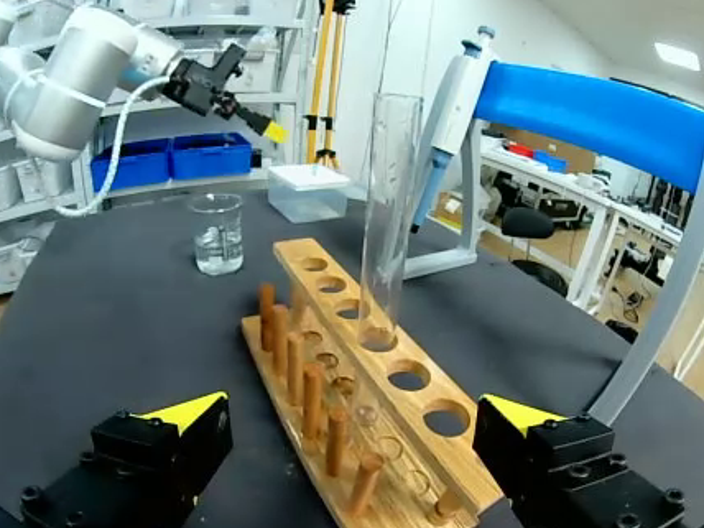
Q1. Tell me how far it is between the spot at pixel (170, 296) and the tube at (389, 208). (Unit: metres) Tell me briefly.
A1. approx 0.292 metres

Q2. Tell me how far it is between the rack at (365, 418) and the spot at pixel (129, 245). (Unit: metres) Tell me briefly.
A2. approx 0.427 metres

Q3. Tell me how far it is between the spot at pixel (127, 341) and the spot at pixel (181, 298). (Unit: metres) Tell me briefly.
A3. approx 0.084 metres

Q4. Tell me how far it is between the spot at pixel (240, 166) and the spot at pixel (328, 17). (Unit: metres) Tell me briefly.
A4. approx 0.890 metres

Q5. Which is closer to the camera if you compare the rack at (365, 418) and the tube at (389, 208)? Answer in a sentence.
A5. The nearer one is the tube.

Q6. At what distance from the camera does the spot at pixel (181, 298) appear? (Unit: metres) Tell me briefly.
A6. Estimated at 0.342 metres.

Q7. In this picture, how far from the camera is the spot at pixel (387, 12)? (Unit: metres) Answer in a sentence.
A7. The depth is 2.124 metres.

